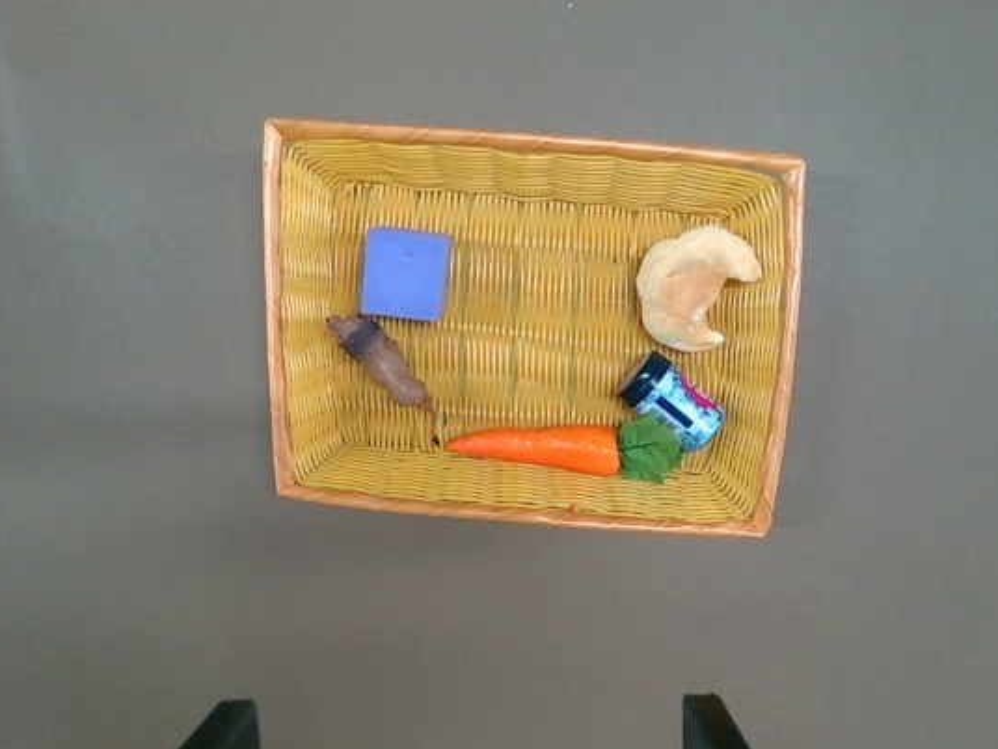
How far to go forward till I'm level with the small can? About 40.7 cm, forward only.
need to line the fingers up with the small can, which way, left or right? Right!
